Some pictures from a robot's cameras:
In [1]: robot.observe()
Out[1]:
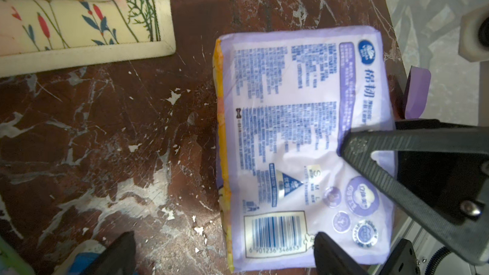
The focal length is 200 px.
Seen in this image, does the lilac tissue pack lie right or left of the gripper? Right
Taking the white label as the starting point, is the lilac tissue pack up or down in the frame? Up
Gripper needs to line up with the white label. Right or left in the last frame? Right
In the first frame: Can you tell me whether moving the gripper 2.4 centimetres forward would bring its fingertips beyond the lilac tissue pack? No
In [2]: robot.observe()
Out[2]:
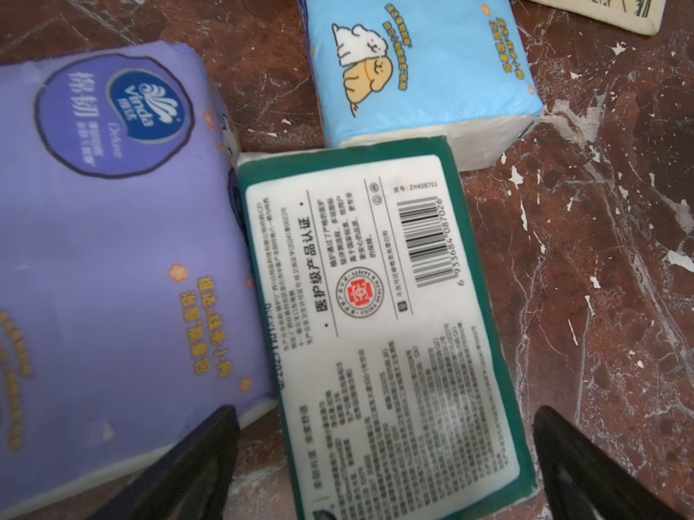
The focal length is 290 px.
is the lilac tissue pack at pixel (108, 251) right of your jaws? No
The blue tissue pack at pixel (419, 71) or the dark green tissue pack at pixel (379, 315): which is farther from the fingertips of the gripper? The blue tissue pack
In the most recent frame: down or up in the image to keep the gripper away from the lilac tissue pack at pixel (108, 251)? Down
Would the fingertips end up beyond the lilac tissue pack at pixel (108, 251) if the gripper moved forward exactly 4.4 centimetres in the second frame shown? Yes
